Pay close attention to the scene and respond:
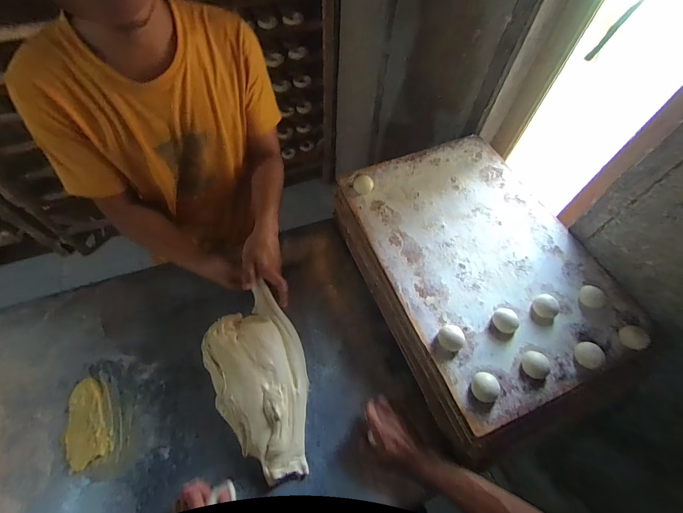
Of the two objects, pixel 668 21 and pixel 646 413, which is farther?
pixel 646 413

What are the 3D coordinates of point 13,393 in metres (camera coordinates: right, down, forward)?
(-0.645, 0.270, 0.630)

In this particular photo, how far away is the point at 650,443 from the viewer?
0.797 metres

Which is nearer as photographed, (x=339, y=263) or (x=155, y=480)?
(x=155, y=480)

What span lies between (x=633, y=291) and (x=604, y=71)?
493mm

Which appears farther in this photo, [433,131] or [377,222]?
[433,131]

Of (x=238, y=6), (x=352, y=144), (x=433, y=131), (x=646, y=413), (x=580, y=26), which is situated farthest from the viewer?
(x=352, y=144)

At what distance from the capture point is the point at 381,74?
47.12 inches

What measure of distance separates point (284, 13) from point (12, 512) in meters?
1.611

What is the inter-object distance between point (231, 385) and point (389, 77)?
1107 mm

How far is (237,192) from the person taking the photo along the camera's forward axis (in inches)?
31.26

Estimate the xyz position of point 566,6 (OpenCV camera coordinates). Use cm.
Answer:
(44.0, -48.8, 62.5)

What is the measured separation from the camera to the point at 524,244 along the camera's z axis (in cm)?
69.3

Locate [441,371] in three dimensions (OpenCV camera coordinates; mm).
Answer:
(176, 202, 562)

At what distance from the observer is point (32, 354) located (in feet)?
2.173

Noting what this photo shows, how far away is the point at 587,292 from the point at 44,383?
108.9 centimetres

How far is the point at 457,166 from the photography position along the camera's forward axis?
80.1 centimetres

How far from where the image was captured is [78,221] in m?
1.660

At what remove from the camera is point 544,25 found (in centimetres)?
65.5

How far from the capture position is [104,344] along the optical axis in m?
0.667

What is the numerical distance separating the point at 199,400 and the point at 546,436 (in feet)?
4.009

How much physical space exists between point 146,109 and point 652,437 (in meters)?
1.330

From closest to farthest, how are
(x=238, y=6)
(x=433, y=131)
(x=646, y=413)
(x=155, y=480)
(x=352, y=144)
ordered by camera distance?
(x=155, y=480) → (x=646, y=413) → (x=433, y=131) → (x=238, y=6) → (x=352, y=144)
